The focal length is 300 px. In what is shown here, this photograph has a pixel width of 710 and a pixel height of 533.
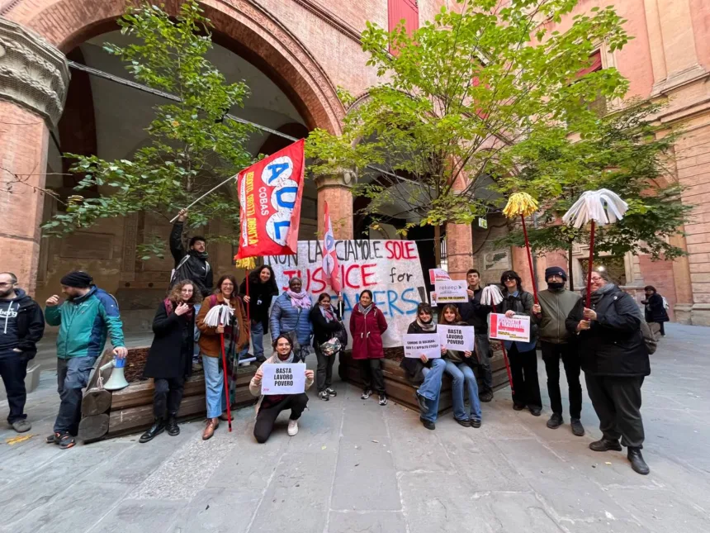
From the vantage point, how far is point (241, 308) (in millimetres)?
3912

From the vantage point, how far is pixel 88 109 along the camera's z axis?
8.86m

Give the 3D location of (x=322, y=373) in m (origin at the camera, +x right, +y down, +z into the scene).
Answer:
(-0.49, 1.59, 4.47)

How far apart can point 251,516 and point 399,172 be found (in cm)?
1220

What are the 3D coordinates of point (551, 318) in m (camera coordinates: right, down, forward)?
(2.28, 0.61, 3.50)

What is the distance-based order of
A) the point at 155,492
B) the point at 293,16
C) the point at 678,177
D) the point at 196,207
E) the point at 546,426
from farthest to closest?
the point at 678,177 → the point at 293,16 → the point at 196,207 → the point at 546,426 → the point at 155,492

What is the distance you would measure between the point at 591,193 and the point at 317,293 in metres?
4.14

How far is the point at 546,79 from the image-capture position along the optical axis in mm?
4562

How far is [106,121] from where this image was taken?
9250mm

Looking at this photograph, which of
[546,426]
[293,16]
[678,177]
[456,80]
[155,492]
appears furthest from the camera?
[678,177]

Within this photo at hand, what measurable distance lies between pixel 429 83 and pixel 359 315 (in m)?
3.86

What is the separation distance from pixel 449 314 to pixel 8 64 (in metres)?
6.98

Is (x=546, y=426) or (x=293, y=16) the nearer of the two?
(x=546, y=426)

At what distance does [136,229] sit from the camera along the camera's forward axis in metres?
10.5

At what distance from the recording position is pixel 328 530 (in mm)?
1976

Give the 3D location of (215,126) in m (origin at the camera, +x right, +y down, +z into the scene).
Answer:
(-2.27, -2.29, 4.90)

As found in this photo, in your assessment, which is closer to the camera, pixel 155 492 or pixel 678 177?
pixel 155 492

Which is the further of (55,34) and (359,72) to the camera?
(359,72)

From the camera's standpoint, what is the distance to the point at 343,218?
24.9 ft

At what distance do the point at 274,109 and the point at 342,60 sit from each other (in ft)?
8.96

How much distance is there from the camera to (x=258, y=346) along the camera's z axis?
5.18m

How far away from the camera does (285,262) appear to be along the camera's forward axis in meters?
5.59

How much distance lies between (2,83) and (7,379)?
4011mm
